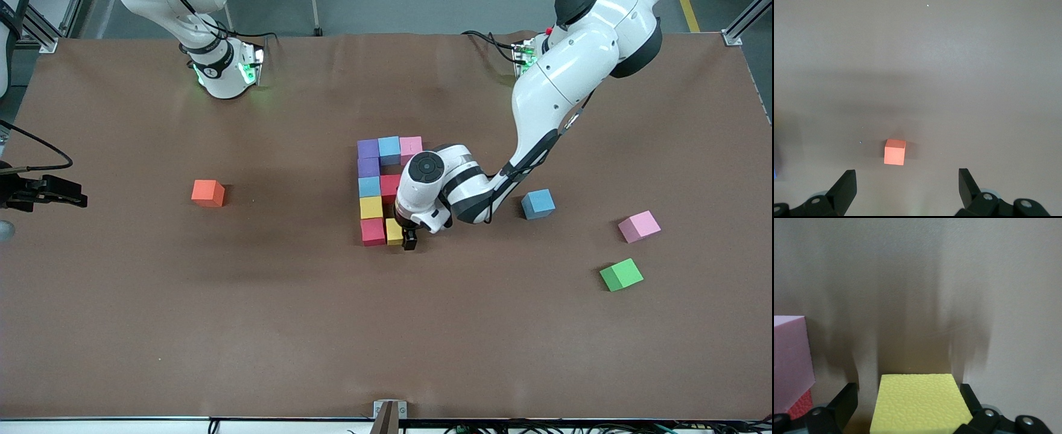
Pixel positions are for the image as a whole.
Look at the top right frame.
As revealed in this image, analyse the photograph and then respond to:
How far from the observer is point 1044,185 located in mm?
647

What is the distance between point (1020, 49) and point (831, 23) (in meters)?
0.567

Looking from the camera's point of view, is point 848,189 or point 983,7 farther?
point 983,7

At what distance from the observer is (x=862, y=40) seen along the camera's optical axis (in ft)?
1.684

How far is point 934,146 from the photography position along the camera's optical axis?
0.605m

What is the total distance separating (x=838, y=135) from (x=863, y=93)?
0.176 m

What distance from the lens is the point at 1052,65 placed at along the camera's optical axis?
0.534m

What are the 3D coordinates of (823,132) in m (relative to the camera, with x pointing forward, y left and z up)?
(0.588, 0.324, -0.081)

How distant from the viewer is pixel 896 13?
495mm

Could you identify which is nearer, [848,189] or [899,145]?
[848,189]

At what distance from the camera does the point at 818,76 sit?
1.770ft

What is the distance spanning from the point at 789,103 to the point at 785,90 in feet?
0.142

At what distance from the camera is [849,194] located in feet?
0.445

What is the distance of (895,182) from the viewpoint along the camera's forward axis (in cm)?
64.1

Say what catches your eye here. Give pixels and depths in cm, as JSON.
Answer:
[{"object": "orange cube", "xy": [894, 152], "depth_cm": 54.5}]

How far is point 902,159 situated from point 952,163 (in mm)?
189

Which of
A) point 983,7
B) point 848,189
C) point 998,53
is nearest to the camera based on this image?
point 848,189

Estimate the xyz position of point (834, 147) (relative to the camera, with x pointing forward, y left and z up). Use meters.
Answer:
(0.604, 0.293, -0.136)
